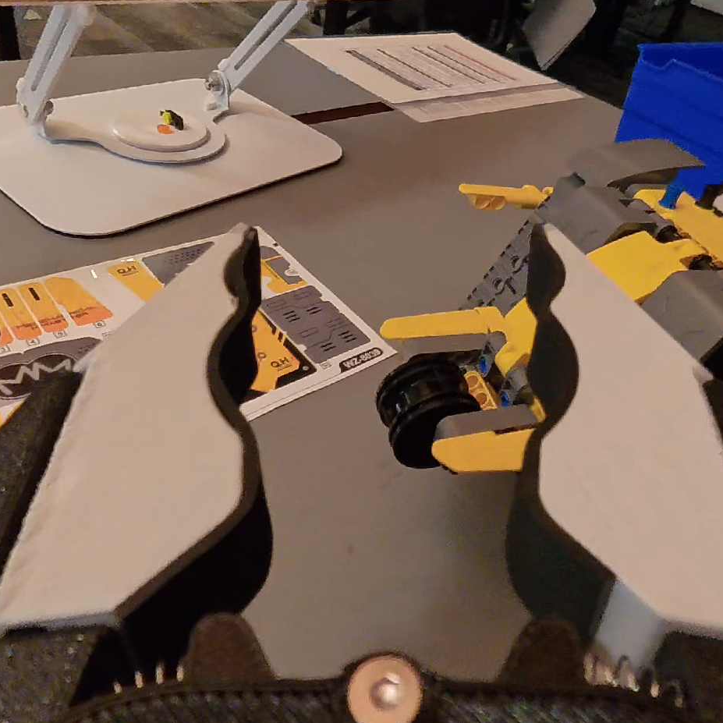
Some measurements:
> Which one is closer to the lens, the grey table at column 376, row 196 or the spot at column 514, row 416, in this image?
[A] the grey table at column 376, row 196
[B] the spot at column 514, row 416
B
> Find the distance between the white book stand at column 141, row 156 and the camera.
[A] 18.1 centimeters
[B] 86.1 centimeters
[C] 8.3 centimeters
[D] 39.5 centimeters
D
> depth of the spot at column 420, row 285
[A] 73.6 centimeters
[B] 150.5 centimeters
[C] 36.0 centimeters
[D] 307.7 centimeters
C
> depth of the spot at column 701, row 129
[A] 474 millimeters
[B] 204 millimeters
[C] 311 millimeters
A
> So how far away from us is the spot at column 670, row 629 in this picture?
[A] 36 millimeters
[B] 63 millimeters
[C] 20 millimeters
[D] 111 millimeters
B
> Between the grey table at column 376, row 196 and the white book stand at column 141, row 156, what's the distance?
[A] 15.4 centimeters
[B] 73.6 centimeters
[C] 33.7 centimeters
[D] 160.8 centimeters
A
